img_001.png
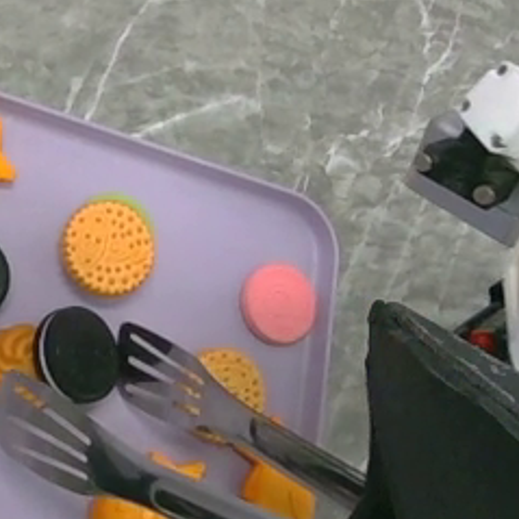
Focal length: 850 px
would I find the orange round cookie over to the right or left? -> Left
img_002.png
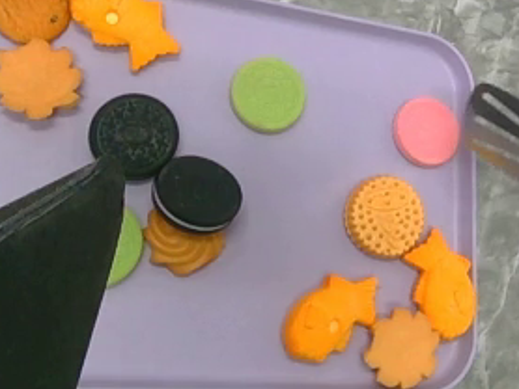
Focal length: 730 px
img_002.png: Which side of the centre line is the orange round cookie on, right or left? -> Right
